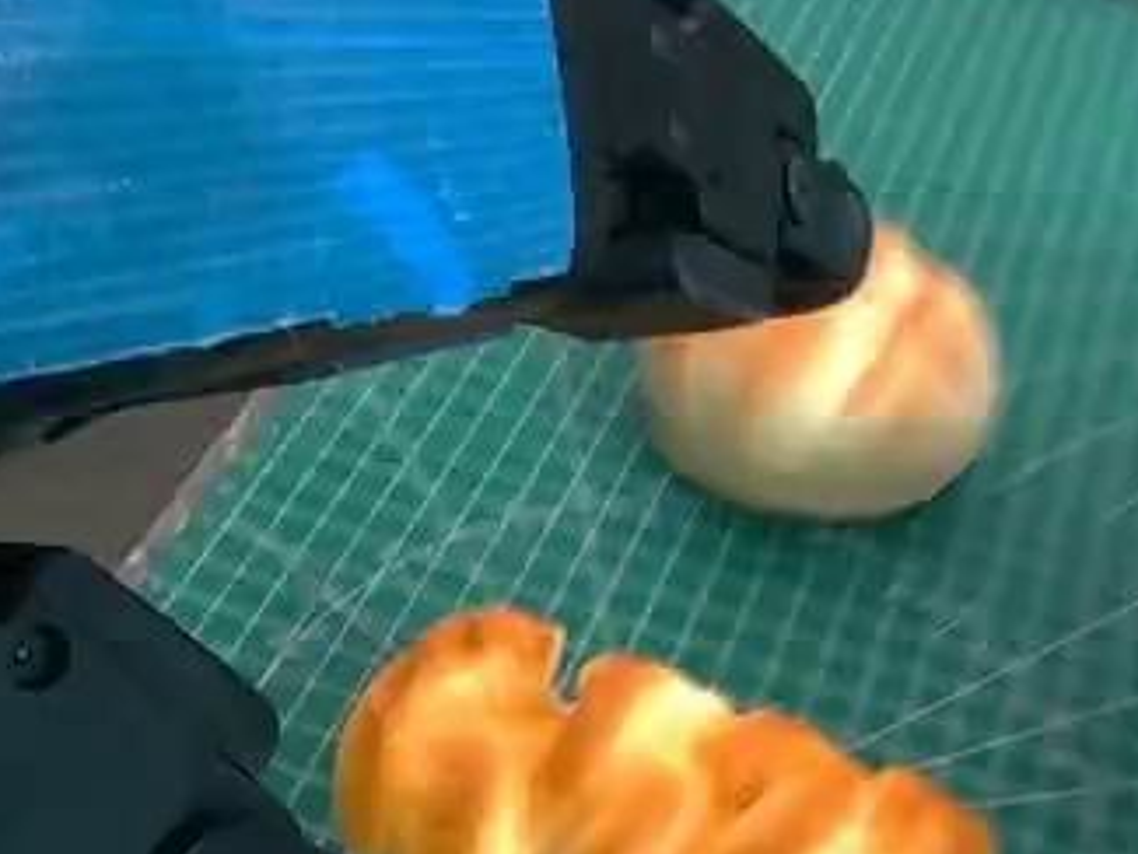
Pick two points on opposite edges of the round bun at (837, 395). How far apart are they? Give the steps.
Physical size ~ 7.2 cm
Edge pixels: (682, 474), (988, 319)
Size in the image = sqrt((988 - 682)**2 + (474 - 319)**2) = 343 px
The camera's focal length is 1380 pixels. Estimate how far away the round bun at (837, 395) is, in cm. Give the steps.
Distance from the camera = focal length * physical size / size in the image = 1380 * 7.2 / 343 = 29.0 cm
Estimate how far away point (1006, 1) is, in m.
0.449
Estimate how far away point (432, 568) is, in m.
0.301
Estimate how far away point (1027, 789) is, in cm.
26.5
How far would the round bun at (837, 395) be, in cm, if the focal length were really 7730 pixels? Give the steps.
Distance from the camera = focal length * physical size / size in the image = 7730 * 7.2 / 343 = 162.3 cm
